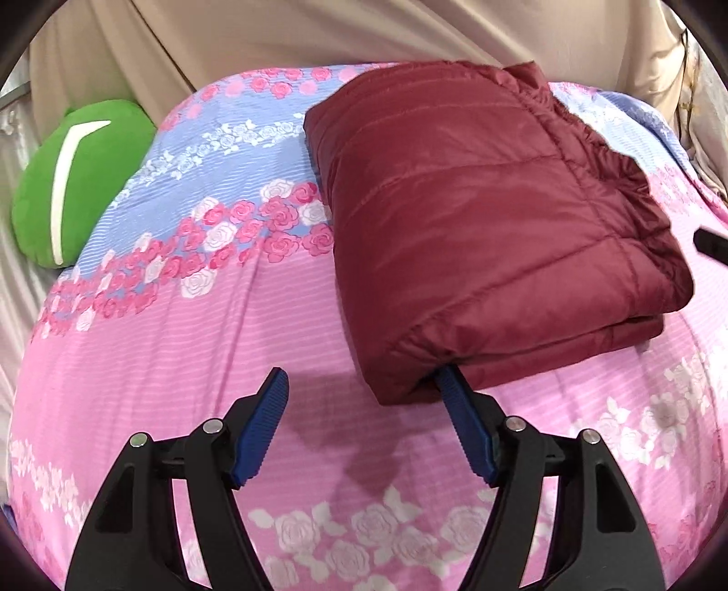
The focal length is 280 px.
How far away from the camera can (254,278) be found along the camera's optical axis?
0.197m

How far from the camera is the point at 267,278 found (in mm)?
196

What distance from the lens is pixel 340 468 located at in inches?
4.61

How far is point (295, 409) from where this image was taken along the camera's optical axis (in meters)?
0.138

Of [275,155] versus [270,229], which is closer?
[270,229]

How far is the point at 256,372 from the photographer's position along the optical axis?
152 mm

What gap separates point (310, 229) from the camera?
22.6 centimetres

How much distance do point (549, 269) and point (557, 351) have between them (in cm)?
4.6

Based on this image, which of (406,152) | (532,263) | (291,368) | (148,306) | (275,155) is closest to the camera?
(532,263)

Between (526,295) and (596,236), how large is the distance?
0.060 meters

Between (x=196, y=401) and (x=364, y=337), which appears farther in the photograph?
(x=196, y=401)

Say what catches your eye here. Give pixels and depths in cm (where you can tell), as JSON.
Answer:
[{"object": "floral bedspread", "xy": [191, 345], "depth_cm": 16.9}, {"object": "maroon quilted jacket", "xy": [477, 218], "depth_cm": 10.6}, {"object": "green cushion", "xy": [77, 182]}]

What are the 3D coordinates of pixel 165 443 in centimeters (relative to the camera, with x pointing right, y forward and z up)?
(-6.5, 6.5, -4.9)

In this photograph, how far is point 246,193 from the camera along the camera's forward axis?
0.265 m

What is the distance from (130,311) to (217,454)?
22.9 cm

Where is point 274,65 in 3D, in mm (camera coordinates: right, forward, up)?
(-151, 336, 391)

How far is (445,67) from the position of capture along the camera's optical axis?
7.02 inches

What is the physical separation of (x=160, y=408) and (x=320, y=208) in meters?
0.210
